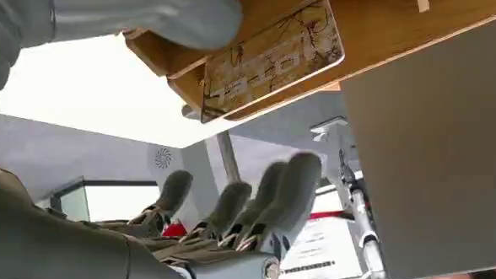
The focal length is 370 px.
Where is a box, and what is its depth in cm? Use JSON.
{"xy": [477, 145], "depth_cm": 24.8}
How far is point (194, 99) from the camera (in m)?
0.18
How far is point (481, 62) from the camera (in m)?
0.27
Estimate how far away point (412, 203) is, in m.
0.26
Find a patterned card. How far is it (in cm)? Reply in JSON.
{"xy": [274, 56], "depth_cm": 13.0}
